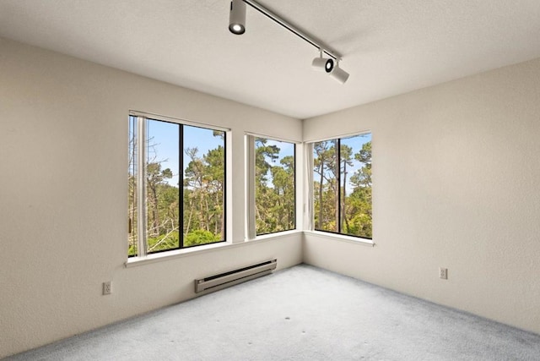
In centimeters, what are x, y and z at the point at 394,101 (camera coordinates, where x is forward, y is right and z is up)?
(333, 162, 102)

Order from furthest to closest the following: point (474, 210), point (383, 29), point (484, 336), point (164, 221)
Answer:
point (164, 221)
point (474, 210)
point (484, 336)
point (383, 29)

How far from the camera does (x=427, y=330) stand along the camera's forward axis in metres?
2.37

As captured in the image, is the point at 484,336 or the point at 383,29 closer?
the point at 383,29

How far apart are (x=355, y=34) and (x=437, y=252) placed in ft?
8.23

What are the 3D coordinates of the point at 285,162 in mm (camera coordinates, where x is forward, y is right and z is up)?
(4809, 293, 333)

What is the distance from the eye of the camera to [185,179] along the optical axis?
139 inches

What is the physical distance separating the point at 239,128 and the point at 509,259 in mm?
3333

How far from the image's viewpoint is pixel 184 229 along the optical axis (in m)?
3.42

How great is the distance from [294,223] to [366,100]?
2345mm

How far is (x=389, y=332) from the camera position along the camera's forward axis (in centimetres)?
233

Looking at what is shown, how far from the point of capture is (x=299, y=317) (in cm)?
260

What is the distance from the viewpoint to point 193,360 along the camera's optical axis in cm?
196

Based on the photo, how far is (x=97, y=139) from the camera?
2479 millimetres

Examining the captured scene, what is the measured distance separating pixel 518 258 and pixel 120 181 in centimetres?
396

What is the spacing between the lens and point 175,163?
3312 millimetres

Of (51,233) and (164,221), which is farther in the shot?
(164,221)

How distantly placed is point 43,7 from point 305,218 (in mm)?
3950

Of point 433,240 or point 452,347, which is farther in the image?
point 433,240

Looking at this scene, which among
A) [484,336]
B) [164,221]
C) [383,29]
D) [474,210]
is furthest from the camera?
[164,221]

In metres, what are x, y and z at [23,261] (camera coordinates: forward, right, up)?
(2.10, -2.02, -0.66)

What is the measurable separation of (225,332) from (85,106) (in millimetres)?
2470

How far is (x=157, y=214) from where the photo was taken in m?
3.34
